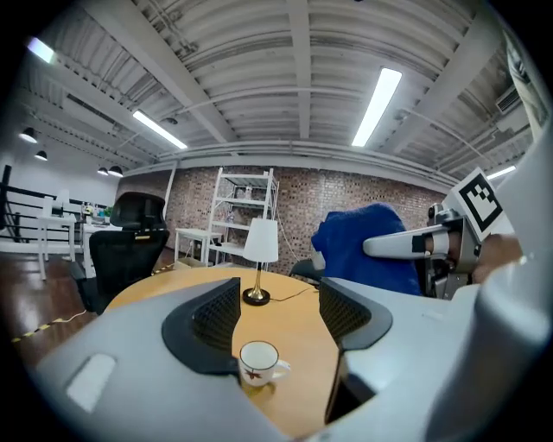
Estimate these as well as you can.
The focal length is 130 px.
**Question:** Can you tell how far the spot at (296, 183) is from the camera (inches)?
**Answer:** 98.9 inches

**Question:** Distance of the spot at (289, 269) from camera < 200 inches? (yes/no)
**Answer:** yes

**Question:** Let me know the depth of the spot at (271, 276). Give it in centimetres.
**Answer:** 85.8 centimetres

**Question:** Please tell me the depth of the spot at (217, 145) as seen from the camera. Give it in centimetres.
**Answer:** 230.8 centimetres

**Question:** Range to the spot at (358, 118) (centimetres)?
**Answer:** 154.7 centimetres

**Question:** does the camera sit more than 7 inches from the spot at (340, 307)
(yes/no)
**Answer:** no

